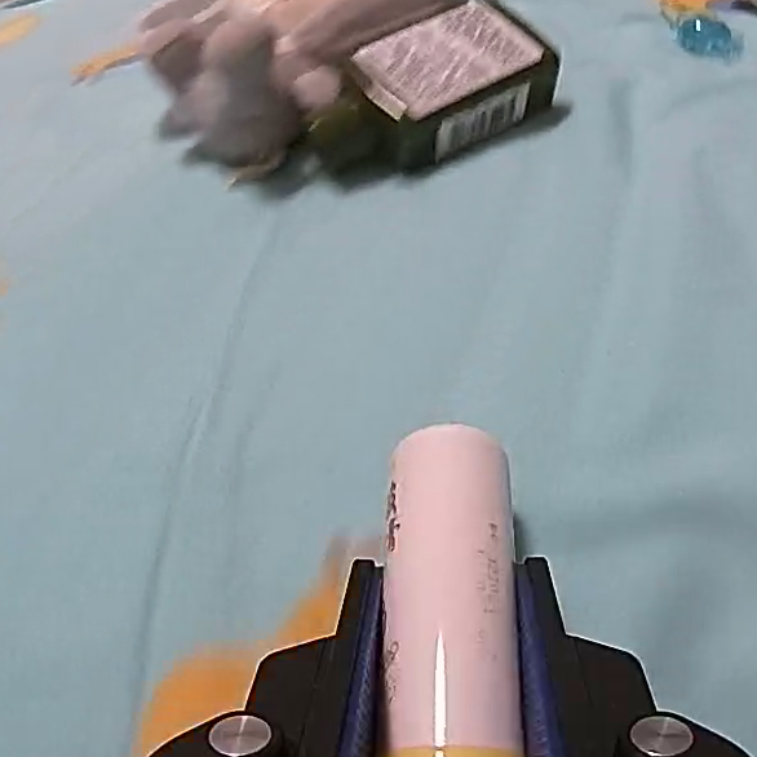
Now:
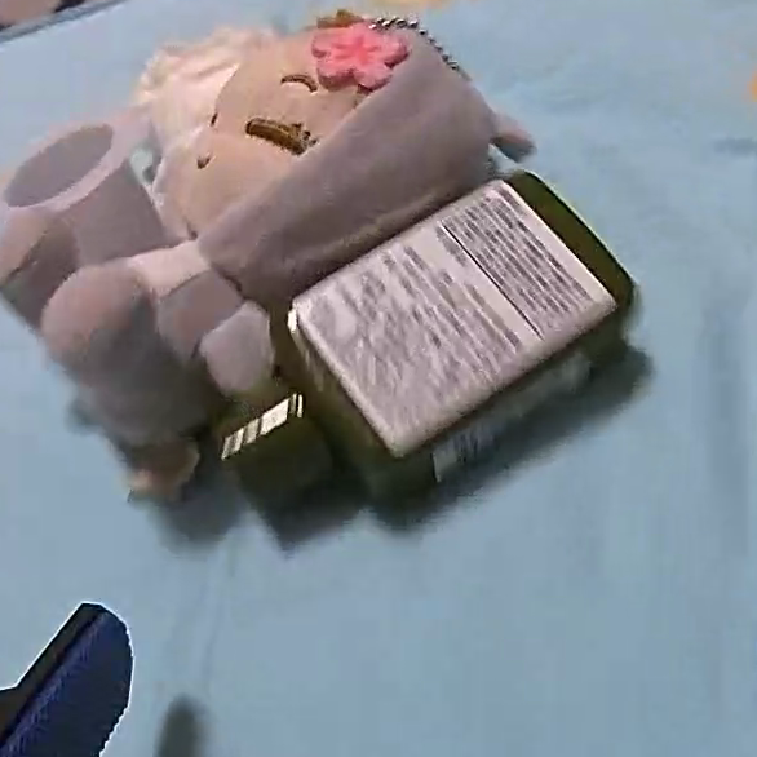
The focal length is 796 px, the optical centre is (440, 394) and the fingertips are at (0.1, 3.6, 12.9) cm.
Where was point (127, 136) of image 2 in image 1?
out of view
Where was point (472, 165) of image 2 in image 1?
out of view
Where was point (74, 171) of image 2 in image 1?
[193, 10]
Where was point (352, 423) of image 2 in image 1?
[388, 104]
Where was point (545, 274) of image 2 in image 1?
[504, 44]
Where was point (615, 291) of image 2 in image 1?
[548, 53]
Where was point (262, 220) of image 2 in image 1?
[333, 17]
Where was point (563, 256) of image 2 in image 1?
[516, 37]
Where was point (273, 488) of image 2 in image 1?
[337, 156]
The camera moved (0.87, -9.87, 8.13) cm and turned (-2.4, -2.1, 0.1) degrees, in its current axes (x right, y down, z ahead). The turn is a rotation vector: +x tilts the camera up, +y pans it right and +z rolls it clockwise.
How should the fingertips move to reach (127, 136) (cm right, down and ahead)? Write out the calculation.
In image 1: out of view, so can't triangulate
Estimated depth ≈ 18.7 cm
Right of the camera ≈ -8.1 cm
Down from the camera ≈ -6.7 cm
From the fingertips = (right, down, depth) - fingertips = (-8.1, -6.7, 18.7) - (0.1, 3.6, 12.9) = (-8.2, -10.3, 5.8) cm
If I closed now, would that point be between the fingertips? no
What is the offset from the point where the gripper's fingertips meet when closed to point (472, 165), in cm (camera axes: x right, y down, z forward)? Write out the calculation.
In image 1: out of view, so can't triangulate
Estimated depth ≈ 16.0 cm
Right of the camera = (x - centre x) × depth / focal length = (472 - 440) × 16.0 / 796 = 0.6 cm
Down from the camera = (y - centre y) × depth / focal length = (165 - 394) × 16.0 / 796 = -4.6 cm
From the fingertips = (right, down, depth) - fingertips = (0.6, -4.6, 16.0) - (0.1, 3.6, 12.9) = (0.5, -8.2, 3.1) cm
If I closed now, would that point be between the fingertips? no
